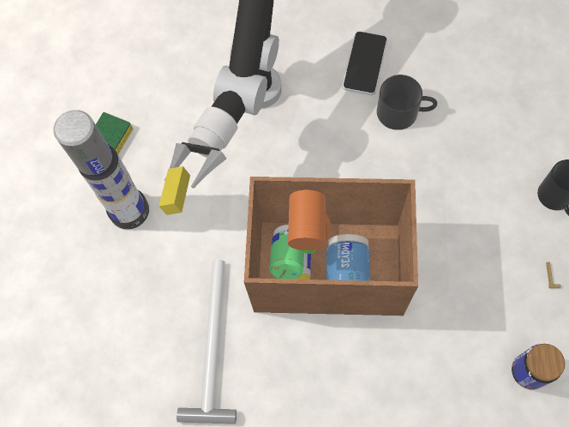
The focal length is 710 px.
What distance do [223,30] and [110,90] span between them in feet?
0.972

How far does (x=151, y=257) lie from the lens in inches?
58.54

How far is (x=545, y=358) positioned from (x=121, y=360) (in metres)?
0.804

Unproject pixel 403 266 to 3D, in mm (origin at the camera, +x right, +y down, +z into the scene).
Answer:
(230, 102, 1378)

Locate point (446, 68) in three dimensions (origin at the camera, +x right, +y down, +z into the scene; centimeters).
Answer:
(37.2, -33.2, 162.6)

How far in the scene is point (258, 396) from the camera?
137.5cm

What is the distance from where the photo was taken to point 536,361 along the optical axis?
4.156 feet

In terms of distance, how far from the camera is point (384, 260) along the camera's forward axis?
1462 mm

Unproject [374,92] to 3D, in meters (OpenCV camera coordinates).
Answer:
(0.203, -0.273, 1.602)

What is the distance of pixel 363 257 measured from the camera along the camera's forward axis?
1386 millimetres

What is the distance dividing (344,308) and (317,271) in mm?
114

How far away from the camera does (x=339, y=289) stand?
4.107 feet

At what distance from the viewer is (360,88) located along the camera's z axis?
1.605 meters

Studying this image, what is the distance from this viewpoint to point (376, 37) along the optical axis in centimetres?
165.3

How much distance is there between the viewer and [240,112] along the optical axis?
1313 millimetres

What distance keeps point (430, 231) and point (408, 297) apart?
0.799ft
